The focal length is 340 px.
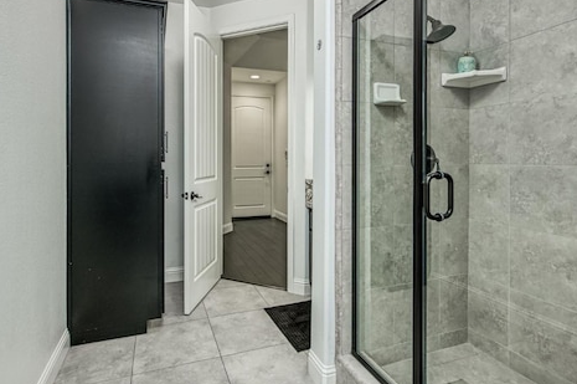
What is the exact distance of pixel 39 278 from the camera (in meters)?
1.58

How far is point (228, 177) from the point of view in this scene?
501 centimetres

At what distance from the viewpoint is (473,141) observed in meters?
1.90

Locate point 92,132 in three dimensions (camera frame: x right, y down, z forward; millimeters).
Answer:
(-1184, -363, 1963)

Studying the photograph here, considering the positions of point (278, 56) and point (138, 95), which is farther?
point (278, 56)

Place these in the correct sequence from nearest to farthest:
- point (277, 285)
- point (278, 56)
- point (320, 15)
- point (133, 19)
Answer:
point (320, 15), point (133, 19), point (277, 285), point (278, 56)

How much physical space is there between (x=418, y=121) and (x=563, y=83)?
2.39 feet

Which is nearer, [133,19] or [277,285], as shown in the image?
[133,19]

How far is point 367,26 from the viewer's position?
64.0 inches

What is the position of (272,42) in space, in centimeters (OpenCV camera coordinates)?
(-20, -181, 395)

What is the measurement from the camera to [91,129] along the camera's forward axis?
77.1 inches

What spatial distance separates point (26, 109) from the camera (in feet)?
4.56

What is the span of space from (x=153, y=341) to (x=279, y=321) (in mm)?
839

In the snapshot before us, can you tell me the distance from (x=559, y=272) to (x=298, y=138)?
1921 mm

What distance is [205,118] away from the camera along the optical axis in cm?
265

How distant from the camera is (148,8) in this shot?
2.01 metres

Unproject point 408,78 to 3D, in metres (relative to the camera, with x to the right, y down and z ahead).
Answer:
(0.53, -0.50, 1.49)

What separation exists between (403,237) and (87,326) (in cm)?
193

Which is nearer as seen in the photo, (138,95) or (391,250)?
(391,250)

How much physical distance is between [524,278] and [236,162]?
16.9 ft

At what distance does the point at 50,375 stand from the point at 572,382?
245 cm

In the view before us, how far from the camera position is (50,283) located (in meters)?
1.73

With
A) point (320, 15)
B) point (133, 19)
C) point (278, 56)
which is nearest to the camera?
point (320, 15)
